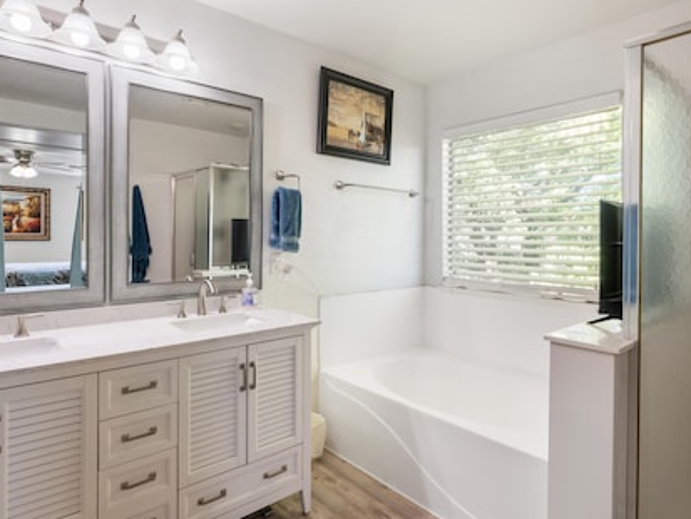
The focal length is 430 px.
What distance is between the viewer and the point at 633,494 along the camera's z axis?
61.3 inches

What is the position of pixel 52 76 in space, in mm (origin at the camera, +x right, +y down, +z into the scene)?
(-1263, -794, 1852)

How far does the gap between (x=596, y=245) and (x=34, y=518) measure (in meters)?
2.87

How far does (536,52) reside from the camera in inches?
108

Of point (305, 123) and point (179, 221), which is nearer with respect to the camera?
point (179, 221)

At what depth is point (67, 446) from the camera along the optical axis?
1483mm

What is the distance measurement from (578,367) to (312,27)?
2.26 m

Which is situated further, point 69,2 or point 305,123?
point 305,123

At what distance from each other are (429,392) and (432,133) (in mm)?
1998

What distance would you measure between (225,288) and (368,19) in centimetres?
173

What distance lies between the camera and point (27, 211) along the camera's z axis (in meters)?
1.81

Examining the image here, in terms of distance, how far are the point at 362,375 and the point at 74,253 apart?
1.73 m

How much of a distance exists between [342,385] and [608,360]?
1585 mm

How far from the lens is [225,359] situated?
1824mm

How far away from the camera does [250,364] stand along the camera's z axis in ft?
6.23

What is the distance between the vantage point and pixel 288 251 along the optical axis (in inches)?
104

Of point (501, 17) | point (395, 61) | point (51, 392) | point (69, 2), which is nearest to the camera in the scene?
point (51, 392)

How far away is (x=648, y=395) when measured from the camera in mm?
1522

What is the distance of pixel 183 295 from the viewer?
2272mm

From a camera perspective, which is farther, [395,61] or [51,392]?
[395,61]

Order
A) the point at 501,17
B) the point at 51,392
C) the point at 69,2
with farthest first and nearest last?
the point at 501,17, the point at 69,2, the point at 51,392

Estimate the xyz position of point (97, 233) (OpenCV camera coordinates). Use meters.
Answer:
(-1.13, -0.12, 1.99)

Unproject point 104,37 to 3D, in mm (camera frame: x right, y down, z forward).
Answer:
(-1118, -1033, 1983)
